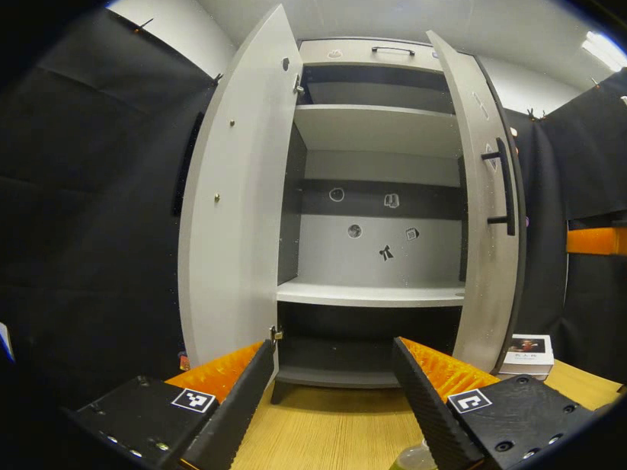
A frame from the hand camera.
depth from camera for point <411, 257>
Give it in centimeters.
It's about 64.2cm away.
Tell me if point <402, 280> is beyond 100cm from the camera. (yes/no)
No
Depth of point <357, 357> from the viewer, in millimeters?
About 505mm from the camera.
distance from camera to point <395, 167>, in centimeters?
Maybe 64.9cm.
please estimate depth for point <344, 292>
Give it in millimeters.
Roughly 472mm.
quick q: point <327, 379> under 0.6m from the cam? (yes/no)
Yes
